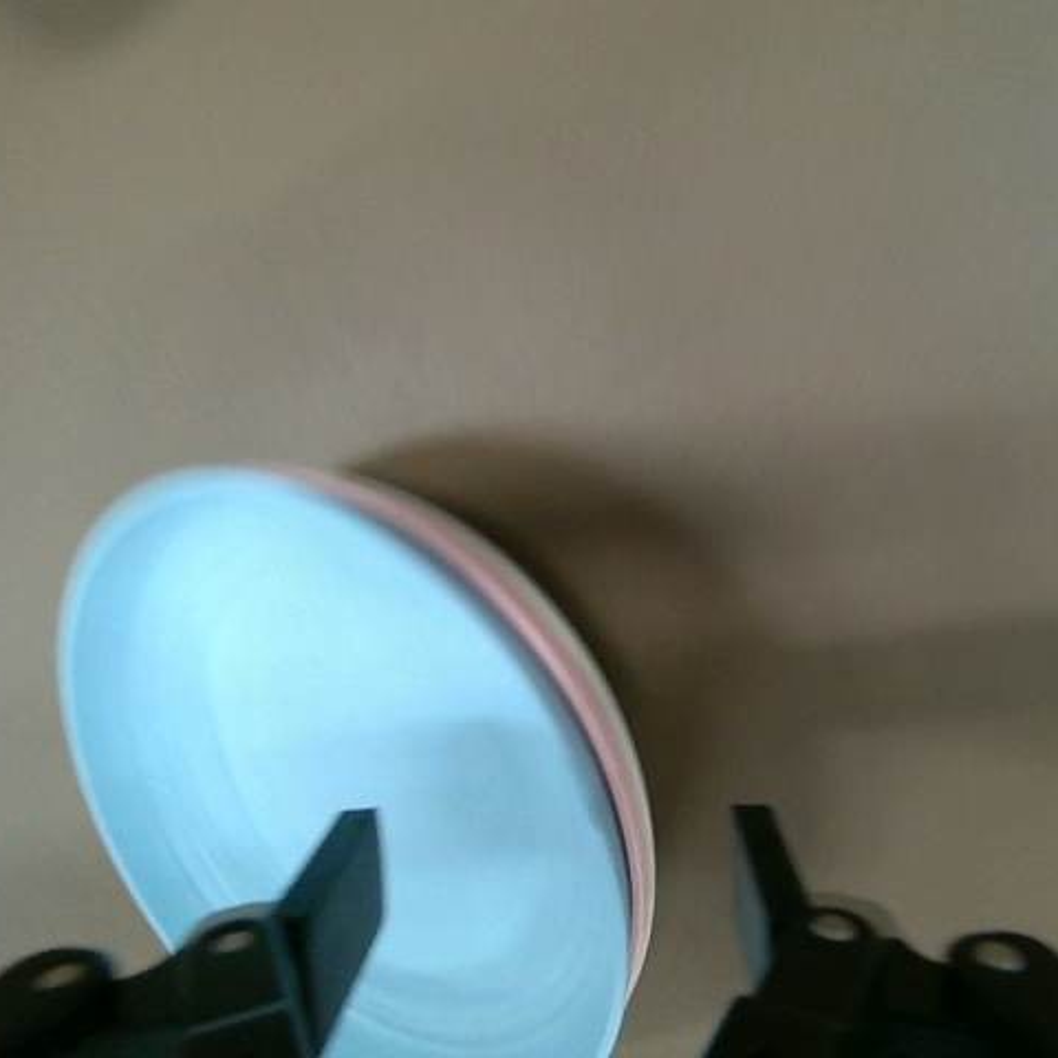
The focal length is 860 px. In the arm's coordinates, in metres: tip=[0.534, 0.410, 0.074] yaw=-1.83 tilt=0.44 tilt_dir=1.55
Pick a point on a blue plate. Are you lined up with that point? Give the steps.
Blue plate: pixel (318, 728)
Where the gripper would land: (604, 788)
Offset right in the picture ≈ -0.093 m
Offset up in the picture ≈ -0.010 m (measured in the arm's xy plane; from this camera angle, the point appears above the landing spot)
Picture right, in the arm's axes = (cos(yaw), sin(yaw)) = (cos(-1.83), sin(-1.83)) = (-0.256, -0.967)
Picture up, in the arm's axes = (-sin(yaw), cos(yaw)) = (0.967, -0.256)
Move = offset right × picture right + offset up × picture up = -0.093 × (-0.256, -0.967) + (-0.010) × (0.967, -0.256) = (0.014, 0.092) m
Target = tip + move = (0.534, 0.410) + (0.014, 0.092) = (0.548, 0.502) m
Length of the move = √(0.014² + 0.092²) = 0.093 m
Lined up (within 0.02 m)? 0.093 ≥ 0.02, so no
